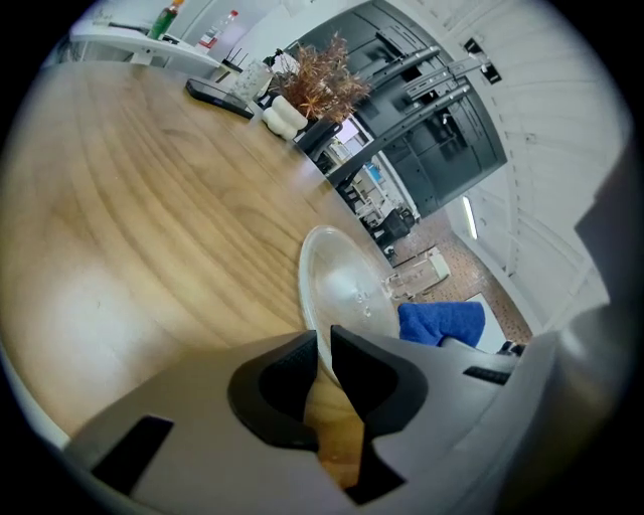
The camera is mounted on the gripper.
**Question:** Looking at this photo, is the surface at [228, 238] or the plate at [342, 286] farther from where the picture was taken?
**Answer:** The plate at [342, 286]

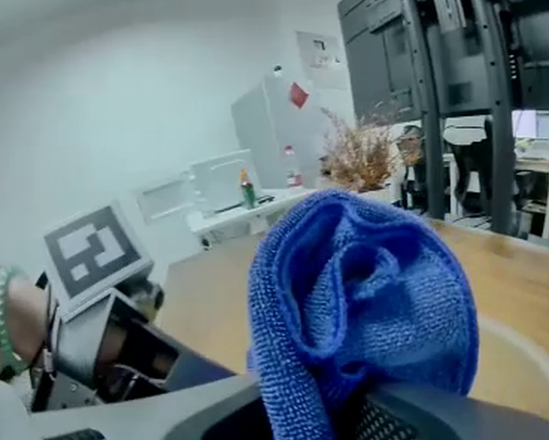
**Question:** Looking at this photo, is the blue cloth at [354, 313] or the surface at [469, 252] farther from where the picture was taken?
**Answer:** The surface at [469, 252]

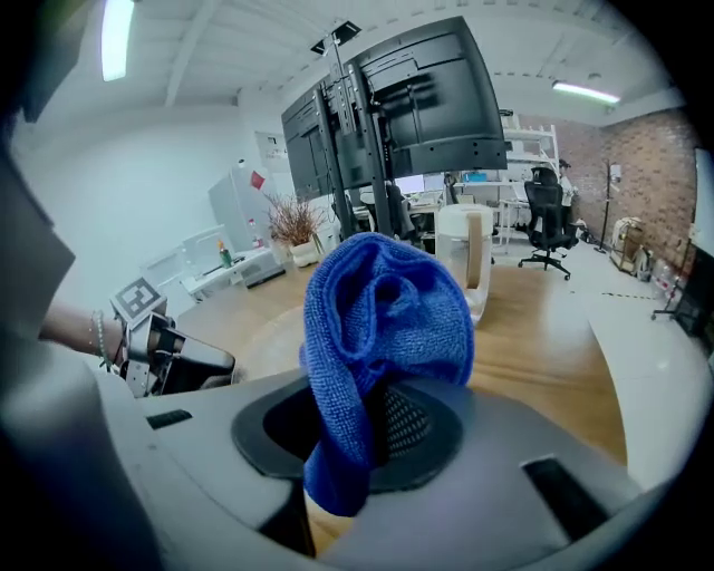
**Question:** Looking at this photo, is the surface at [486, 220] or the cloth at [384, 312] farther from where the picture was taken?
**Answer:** The surface at [486, 220]

